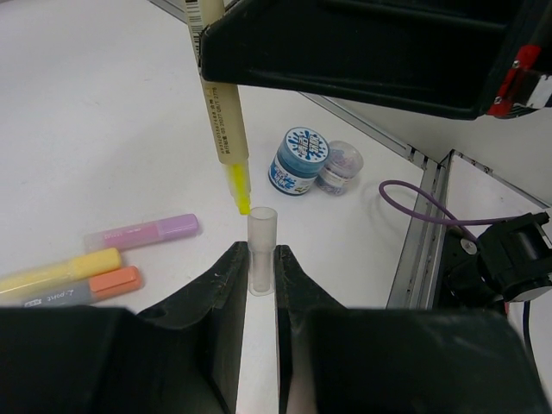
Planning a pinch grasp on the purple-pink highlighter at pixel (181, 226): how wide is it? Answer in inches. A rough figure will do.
1 inch

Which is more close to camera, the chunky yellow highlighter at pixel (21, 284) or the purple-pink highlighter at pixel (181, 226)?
The chunky yellow highlighter

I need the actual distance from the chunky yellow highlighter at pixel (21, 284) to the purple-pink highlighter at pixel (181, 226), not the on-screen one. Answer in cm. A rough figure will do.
15 centimetres

